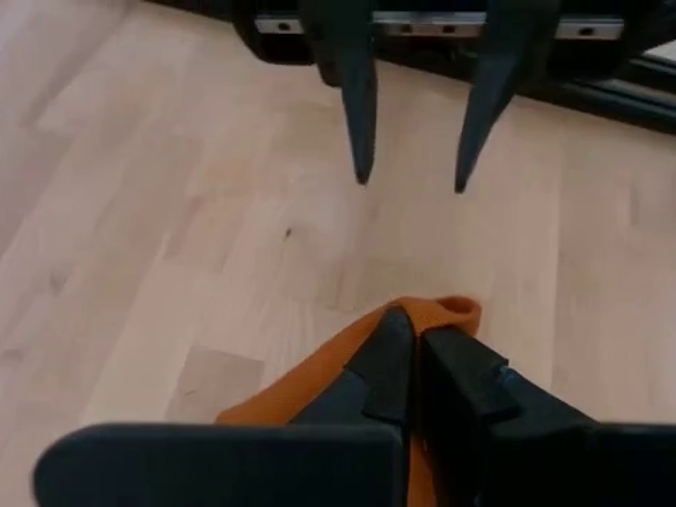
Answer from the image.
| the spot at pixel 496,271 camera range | 33.1 cm |
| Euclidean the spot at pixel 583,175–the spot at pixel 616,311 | 12.4 cm |
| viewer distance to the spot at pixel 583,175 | 37.7 cm |
